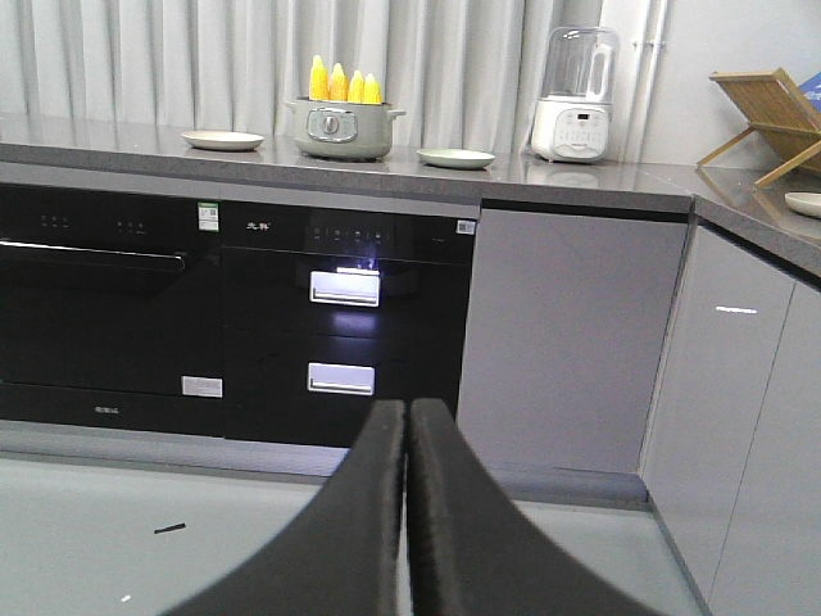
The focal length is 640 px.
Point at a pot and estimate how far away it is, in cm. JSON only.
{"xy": [331, 128], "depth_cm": 156.4}
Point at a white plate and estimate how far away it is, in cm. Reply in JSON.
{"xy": [471, 161], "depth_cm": 162.3}
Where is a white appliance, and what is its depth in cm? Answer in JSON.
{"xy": [571, 125], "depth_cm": 177.2}
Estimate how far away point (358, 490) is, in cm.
8.5
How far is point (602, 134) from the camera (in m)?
1.79
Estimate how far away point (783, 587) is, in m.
1.00
